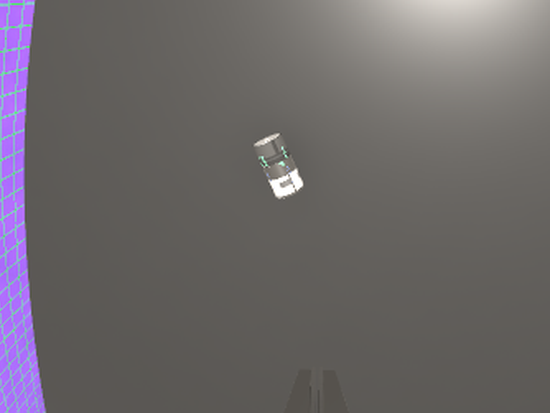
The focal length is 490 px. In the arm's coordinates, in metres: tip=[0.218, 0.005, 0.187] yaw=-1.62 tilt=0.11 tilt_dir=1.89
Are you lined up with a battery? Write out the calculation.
Battery: pixel (279, 167)
Spot straight below the gripper: (351, 151)
Offset right in the picture ~ -0.059 m
Offset up in the picture ~ -0.009 m
Picture right, in the arm's axes = (cos(yaw), sin(yaw)) = (cos(-1.62), sin(-1.62)) = (-0.049, -0.999)
Picture up, in the arm's axes = (-sin(yaw), cos(yaw)) = (0.999, -0.049)
Move = offset right * picture right + offset up * picture up = -0.059 * (-0.049, -0.999) + (-0.009) * (0.999, -0.049) = (-0.006, 0.059) m
New position = tip + move = (0.218, 0.005) + (-0.006, 0.059) = (0.212, 0.064) m
Length of the move = sqrt((-0.006)**2 + 0.059**2) = 0.059 m
Lined up (within 0.02 m)? 0.059 >= 0.02, so no
